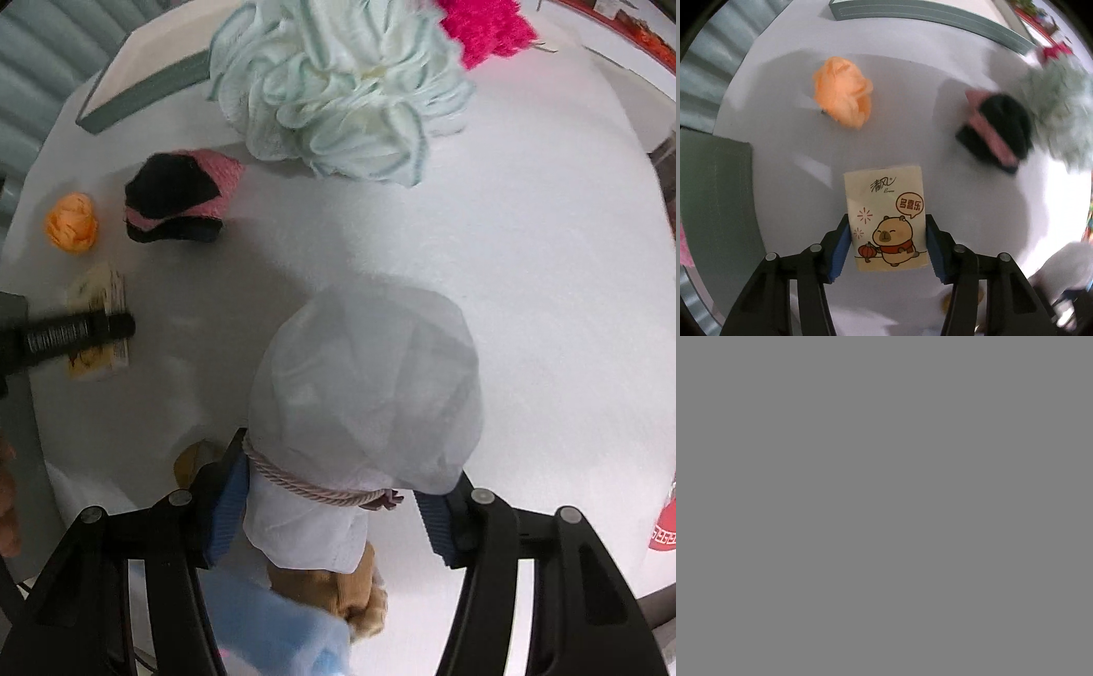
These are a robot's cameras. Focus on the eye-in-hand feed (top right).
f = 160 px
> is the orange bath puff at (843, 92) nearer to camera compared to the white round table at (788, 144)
Yes
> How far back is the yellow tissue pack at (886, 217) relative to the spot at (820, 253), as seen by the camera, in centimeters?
2.7
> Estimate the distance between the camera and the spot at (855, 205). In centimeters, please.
10.0
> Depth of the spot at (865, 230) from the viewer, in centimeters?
9.8
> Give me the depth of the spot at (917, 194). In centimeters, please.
10.1
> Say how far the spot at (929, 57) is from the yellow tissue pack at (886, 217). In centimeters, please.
14.4
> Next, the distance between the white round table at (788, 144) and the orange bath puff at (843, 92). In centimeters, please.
7.2
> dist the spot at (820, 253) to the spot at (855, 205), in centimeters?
3.9
